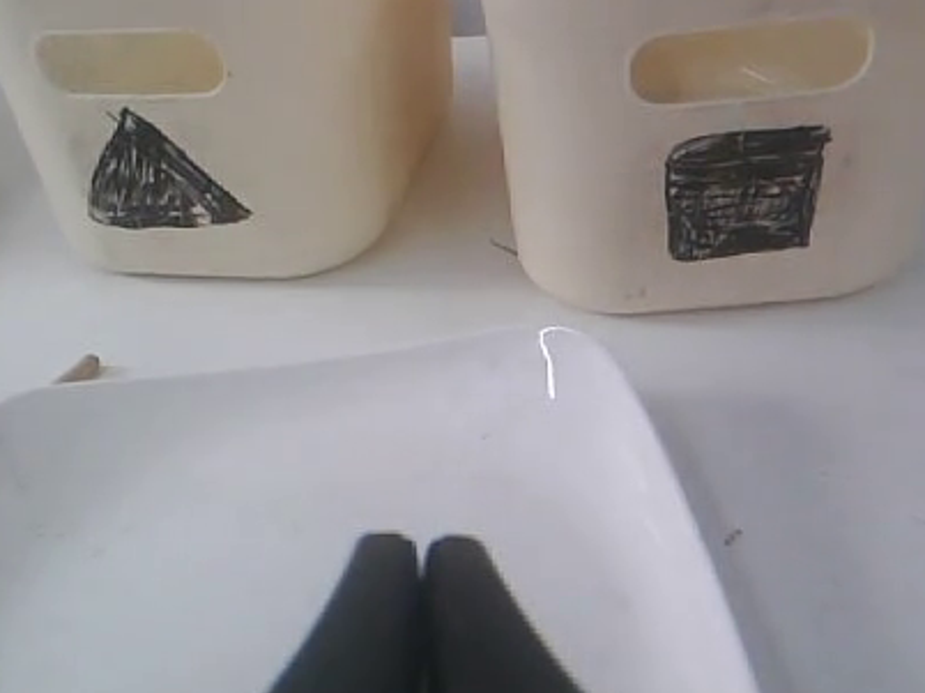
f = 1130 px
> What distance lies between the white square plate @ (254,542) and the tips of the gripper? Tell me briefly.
8.6 in.
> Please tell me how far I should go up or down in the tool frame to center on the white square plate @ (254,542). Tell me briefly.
It's 4.2 in down.
